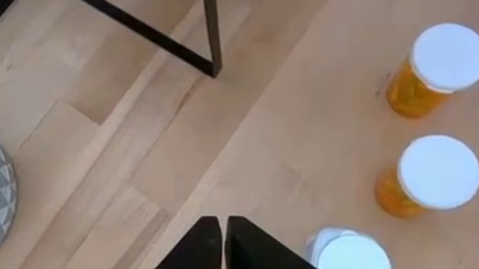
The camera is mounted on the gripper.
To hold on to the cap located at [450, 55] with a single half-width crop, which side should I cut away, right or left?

left

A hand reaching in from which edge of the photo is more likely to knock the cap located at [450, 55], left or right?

right

